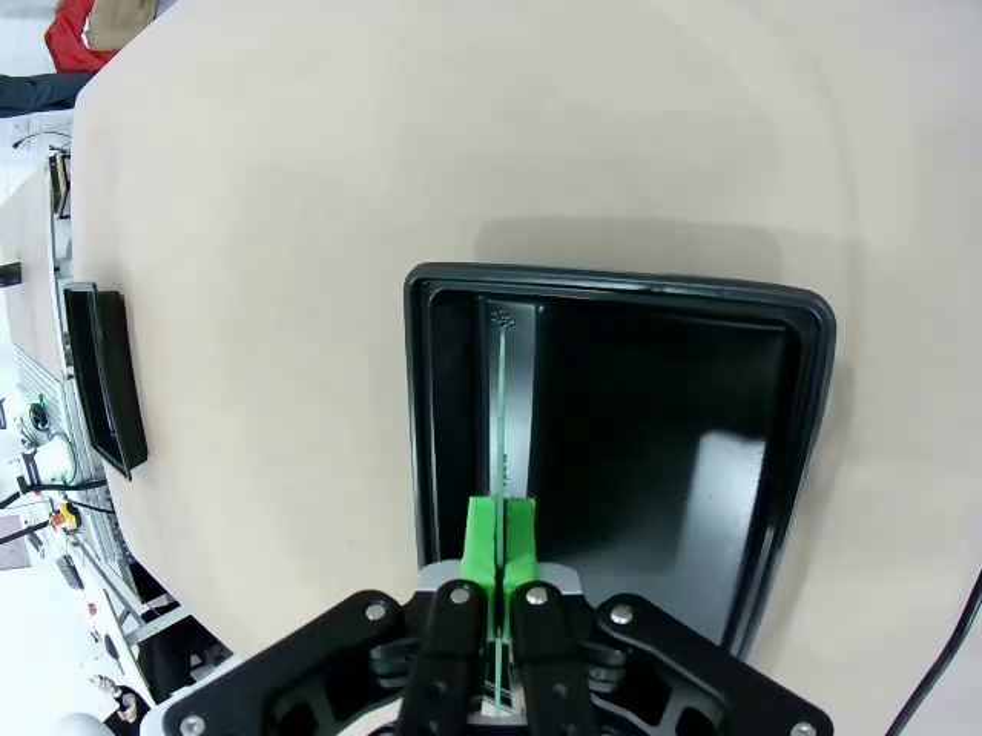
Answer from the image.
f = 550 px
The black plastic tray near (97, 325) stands 3.3cm high.
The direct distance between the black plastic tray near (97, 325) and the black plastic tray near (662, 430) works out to 46.3cm.
